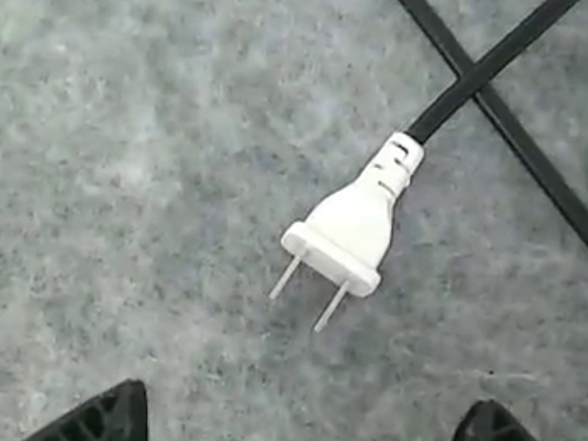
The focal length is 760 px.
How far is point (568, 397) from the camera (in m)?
0.18
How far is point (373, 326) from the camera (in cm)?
18.4
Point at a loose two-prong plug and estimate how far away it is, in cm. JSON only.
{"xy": [344, 236], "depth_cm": 17.5}
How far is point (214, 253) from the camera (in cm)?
18.5
